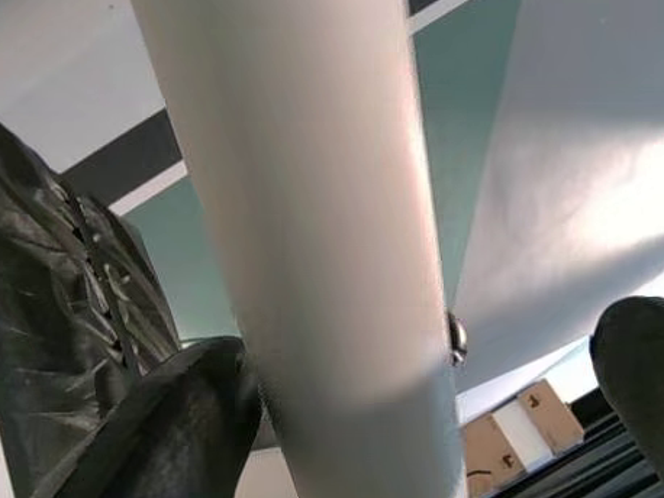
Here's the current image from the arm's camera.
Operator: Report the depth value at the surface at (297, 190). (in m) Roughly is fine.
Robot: About 0.07 meters.
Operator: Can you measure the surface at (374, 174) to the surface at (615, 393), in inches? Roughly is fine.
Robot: About 2 inches, straight-line.
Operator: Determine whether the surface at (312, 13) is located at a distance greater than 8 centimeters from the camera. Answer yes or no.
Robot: no
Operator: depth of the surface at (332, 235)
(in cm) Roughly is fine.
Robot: Approximately 7 centimeters.
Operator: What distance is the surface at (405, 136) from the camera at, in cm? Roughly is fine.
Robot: Around 7 centimeters.
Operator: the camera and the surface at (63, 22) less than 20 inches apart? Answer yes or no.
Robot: yes
